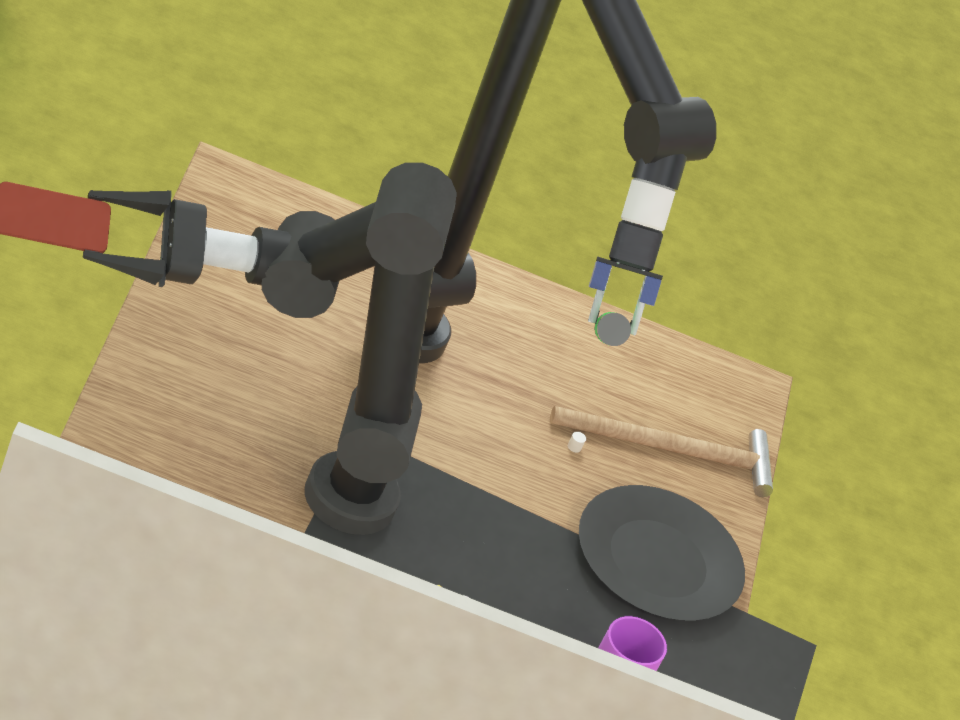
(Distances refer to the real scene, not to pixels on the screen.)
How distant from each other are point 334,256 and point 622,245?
36.6 centimetres

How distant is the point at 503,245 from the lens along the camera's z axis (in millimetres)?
6022

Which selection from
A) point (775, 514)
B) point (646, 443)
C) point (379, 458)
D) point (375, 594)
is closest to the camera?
point (375, 594)

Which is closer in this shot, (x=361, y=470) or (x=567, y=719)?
(x=567, y=719)

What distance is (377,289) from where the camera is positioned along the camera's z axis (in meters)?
3.739

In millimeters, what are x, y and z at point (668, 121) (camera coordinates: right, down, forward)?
(236, -298, 3785)

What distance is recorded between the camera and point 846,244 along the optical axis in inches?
251.64

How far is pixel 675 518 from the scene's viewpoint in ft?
13.716

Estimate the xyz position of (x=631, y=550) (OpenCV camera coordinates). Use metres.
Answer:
(0.206, 0.259, 4.114)

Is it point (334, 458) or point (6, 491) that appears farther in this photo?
point (334, 458)

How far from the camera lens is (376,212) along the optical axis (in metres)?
3.652

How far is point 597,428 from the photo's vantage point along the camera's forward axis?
13.936 ft

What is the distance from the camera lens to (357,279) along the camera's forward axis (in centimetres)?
433.4

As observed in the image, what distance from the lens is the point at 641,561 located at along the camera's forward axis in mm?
4105

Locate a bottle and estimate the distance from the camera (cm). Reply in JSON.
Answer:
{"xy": [612, 328], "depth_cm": 379.2}

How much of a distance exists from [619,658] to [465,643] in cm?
17.1

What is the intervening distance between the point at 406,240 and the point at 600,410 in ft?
2.424

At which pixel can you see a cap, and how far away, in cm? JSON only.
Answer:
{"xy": [576, 442], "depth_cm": 421.1}

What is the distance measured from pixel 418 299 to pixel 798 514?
2.146 meters
